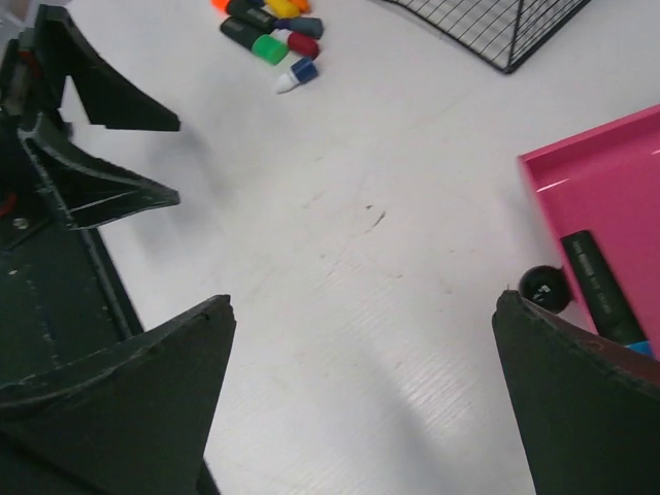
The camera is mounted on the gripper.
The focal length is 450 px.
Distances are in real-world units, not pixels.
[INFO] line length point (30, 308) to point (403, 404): 0.394 m
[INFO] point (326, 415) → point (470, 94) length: 0.316 m
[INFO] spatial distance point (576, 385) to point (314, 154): 0.382 m
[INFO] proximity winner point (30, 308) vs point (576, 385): point (576, 385)
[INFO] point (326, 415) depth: 0.342 m
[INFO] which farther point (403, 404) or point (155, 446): point (403, 404)
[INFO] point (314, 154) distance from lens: 0.444 m
